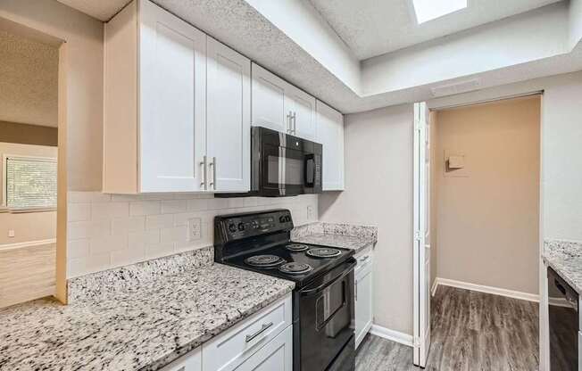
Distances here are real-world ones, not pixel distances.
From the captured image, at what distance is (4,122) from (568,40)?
748 centimetres

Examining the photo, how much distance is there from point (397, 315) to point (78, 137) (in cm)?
270

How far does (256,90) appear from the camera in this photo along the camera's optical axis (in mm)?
1653

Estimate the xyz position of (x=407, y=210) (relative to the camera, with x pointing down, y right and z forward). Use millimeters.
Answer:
(222, 1053, 2422)

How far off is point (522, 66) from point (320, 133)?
141cm

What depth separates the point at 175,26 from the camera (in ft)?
3.97

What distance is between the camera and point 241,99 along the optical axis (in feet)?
5.04

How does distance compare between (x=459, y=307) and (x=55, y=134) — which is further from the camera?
(x=55, y=134)

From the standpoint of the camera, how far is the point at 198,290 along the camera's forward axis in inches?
49.8

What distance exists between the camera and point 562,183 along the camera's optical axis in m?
1.82

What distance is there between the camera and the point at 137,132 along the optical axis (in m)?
1.09

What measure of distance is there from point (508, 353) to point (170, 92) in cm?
316

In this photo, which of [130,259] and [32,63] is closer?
[130,259]

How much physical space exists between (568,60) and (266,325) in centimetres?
231

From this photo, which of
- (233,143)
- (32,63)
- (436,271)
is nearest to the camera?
(233,143)

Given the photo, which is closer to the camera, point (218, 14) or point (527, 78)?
point (218, 14)

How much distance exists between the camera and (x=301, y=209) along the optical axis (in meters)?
2.66

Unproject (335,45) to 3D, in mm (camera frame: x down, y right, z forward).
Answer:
(-955, 302, 1832)

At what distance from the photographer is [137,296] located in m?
1.20

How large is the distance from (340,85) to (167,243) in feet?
5.18

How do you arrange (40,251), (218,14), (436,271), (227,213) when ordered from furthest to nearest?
(40,251) → (436,271) → (227,213) → (218,14)

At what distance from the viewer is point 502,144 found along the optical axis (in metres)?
3.46

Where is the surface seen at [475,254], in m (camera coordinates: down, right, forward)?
(0.94, 2.50, 3.63)
